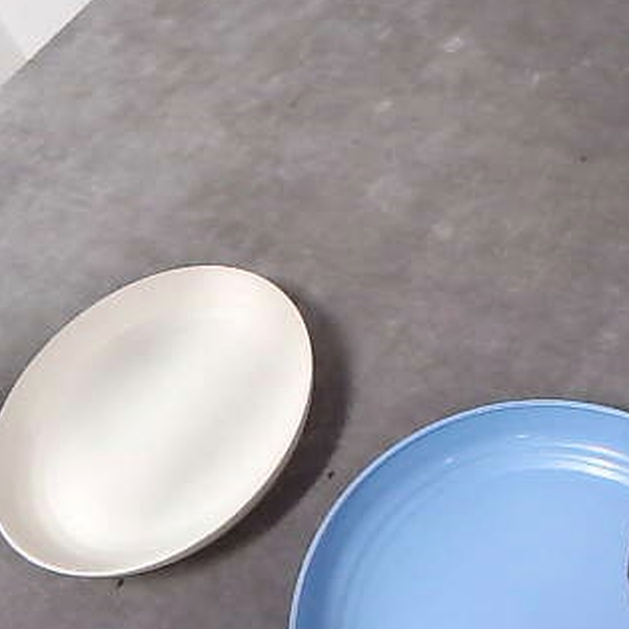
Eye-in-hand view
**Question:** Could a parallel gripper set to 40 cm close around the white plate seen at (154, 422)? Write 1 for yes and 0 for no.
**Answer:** 1

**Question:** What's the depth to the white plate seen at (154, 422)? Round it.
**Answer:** about 20 in

